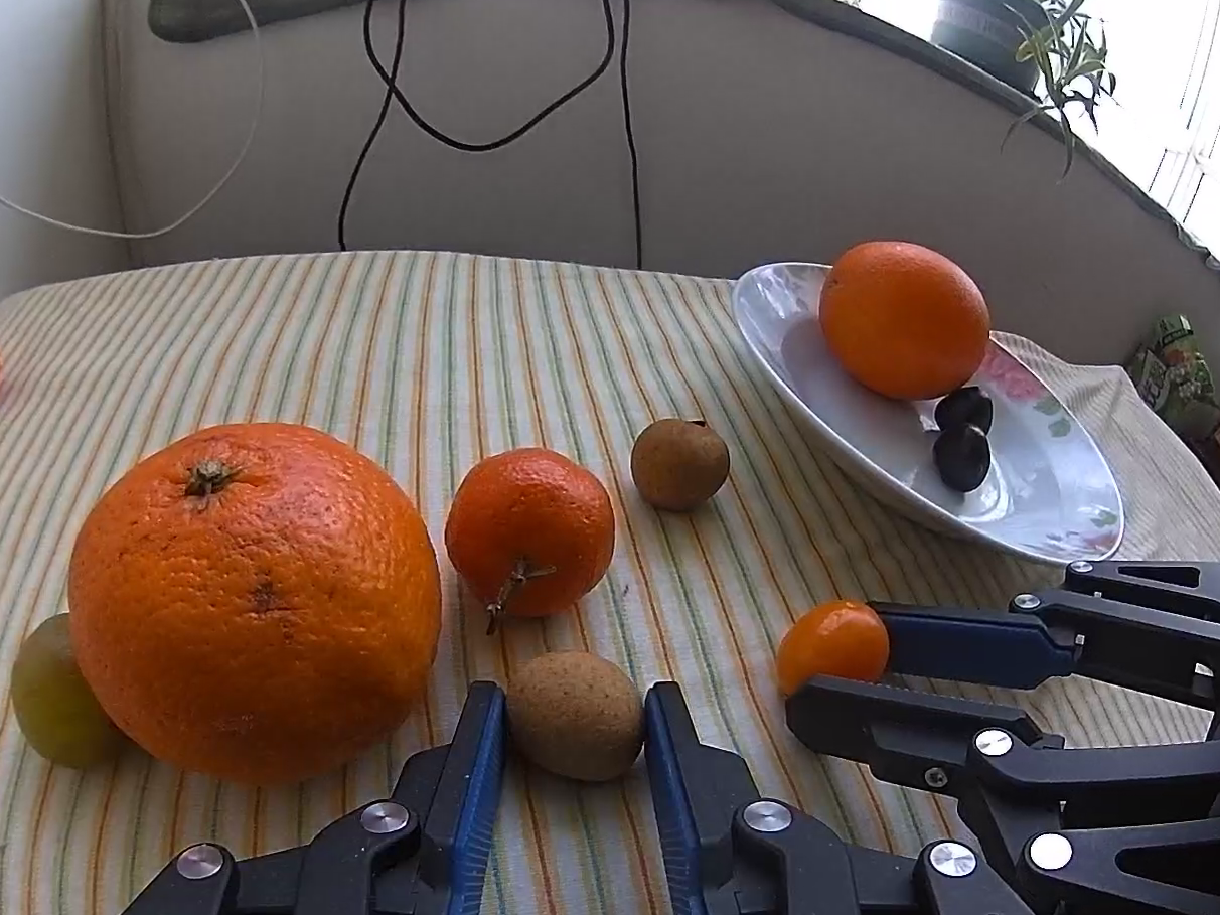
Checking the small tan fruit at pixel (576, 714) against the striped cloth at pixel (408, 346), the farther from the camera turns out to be the striped cloth.
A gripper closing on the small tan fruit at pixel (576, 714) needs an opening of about 2.5 cm.
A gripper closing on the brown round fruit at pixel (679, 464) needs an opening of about 2.7 cm.
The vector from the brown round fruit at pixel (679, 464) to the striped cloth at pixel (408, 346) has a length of 10.8 cm.
